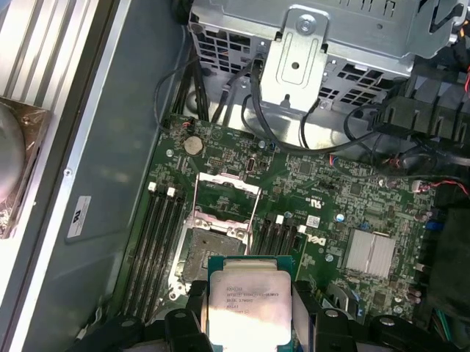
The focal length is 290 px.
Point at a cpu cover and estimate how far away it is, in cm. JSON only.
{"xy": [219, 180], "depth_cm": 27.1}
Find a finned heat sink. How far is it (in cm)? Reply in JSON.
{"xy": [371, 253], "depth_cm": 29.7}
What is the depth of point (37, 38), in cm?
35.8
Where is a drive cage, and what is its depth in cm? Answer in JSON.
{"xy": [308, 52], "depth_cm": 24.0}
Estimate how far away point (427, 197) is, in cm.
31.0
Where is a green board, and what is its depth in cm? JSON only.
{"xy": [330, 190], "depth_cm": 31.2}
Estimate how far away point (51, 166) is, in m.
0.168
